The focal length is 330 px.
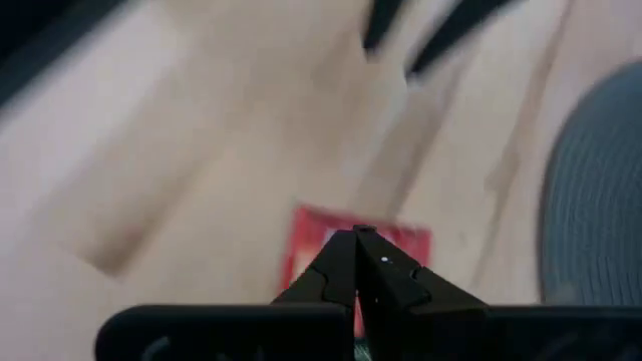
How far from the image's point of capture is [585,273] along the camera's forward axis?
15.7cm

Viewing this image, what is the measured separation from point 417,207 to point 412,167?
0.066 feet

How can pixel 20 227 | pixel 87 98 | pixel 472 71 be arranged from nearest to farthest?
pixel 20 227, pixel 87 98, pixel 472 71

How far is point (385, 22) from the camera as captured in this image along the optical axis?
104 millimetres

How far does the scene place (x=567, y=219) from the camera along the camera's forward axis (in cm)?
16.6

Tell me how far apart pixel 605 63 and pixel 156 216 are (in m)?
0.27

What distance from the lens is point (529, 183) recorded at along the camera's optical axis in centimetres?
17.0

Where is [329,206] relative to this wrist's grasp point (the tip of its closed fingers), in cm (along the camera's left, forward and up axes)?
(0.8, 4.2, 0.8)

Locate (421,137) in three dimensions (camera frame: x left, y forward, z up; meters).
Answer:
(-0.050, 0.170, 0.024)

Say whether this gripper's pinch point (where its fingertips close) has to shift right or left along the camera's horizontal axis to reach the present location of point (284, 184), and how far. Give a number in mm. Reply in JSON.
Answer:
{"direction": "left", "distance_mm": 29}

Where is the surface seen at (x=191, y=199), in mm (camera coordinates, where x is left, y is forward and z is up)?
(59, 144, -7)

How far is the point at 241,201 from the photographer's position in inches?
5.78

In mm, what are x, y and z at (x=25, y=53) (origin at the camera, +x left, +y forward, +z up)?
(143, 156, 62)

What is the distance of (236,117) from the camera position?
0.16m

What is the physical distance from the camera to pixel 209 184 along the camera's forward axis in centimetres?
14.7

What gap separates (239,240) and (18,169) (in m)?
0.10

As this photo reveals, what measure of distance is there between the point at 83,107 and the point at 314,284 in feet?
0.49

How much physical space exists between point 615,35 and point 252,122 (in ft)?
0.81

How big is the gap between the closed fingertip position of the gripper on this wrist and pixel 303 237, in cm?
4.1

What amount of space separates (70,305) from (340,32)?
180mm

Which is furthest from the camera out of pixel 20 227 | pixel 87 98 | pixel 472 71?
pixel 472 71

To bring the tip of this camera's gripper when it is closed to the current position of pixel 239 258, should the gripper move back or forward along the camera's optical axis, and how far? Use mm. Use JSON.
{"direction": "forward", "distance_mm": 29}

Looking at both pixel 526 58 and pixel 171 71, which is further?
pixel 526 58

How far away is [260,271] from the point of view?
138 millimetres

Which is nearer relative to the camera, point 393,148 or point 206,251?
point 206,251

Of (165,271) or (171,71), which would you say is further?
(171,71)

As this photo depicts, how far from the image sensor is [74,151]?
144mm
